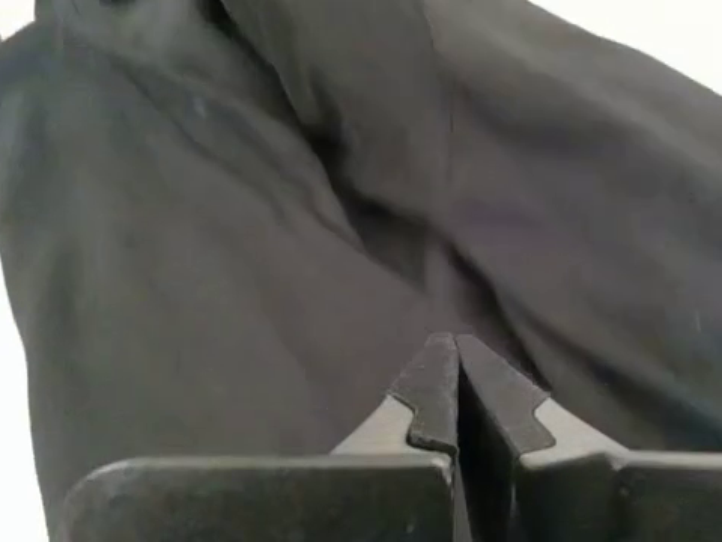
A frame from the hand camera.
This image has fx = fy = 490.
Given the spot at pixel (x=298, y=60) and the spot at pixel (x=307, y=413), the farther one from the lens is the spot at pixel (x=298, y=60).
Given the spot at pixel (x=130, y=92) and the spot at pixel (x=652, y=91), the farther one from the lens is the spot at pixel (x=130, y=92).
Given the spot at pixel (x=423, y=139) and the spot at pixel (x=202, y=380), the farther one from the lens is the spot at pixel (x=423, y=139).
The distance from the camera to the spot at pixel (x=33, y=285) is 191 mm.
The distance of the spot at pixel (x=130, y=92) from the spot at pixel (x=307, y=413) is about 169 mm.
The spot at pixel (x=423, y=139) lies at a distance from the spot at pixel (x=298, y=60) of about 63 mm.
The spot at pixel (x=202, y=380) lies at a distance from the spot at pixel (x=33, y=285) of about 81 mm.
